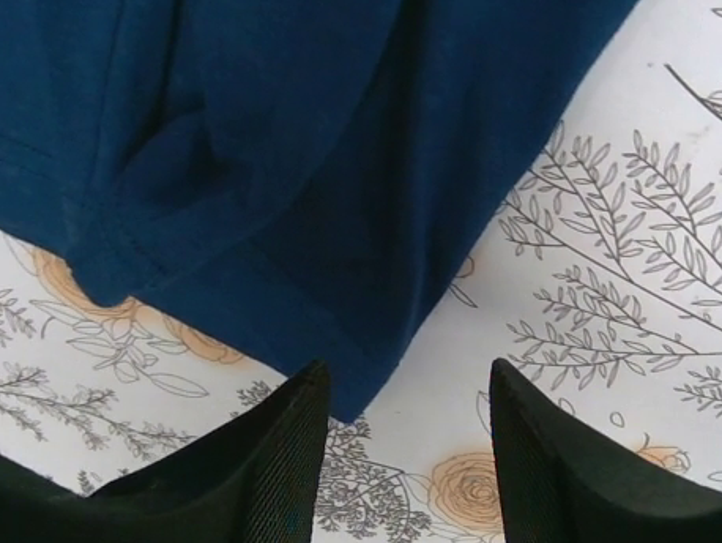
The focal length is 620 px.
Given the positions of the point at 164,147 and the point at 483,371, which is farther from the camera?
the point at 483,371

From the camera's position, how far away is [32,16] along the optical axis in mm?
155

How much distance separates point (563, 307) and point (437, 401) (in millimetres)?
51

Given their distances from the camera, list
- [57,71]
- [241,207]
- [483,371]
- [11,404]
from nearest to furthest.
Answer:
[241,207], [57,71], [483,371], [11,404]

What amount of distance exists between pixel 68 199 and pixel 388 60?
0.294ft

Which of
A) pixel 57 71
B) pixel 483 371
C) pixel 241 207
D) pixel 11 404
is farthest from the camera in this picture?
pixel 11 404

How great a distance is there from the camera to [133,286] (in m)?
0.146

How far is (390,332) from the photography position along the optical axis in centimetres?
17.1

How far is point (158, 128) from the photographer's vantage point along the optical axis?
155mm

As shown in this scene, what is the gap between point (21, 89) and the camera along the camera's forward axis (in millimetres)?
166

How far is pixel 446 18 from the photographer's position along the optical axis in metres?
0.127

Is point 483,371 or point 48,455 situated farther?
point 48,455

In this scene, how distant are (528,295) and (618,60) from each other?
63 mm

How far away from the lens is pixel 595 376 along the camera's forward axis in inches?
6.78

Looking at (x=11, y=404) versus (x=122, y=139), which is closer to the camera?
(x=122, y=139)

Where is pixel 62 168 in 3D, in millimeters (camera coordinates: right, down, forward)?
(-74, -25, 160)

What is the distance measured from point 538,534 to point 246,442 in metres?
0.045

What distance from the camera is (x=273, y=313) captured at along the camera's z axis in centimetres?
18.1

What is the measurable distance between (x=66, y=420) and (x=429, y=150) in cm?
17.8

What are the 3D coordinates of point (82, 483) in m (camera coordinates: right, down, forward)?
(-0.111, 0.085, 0.254)

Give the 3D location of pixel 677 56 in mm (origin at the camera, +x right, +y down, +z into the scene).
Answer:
(68, -46, 129)

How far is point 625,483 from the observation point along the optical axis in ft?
0.235

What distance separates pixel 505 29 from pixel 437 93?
19 millimetres
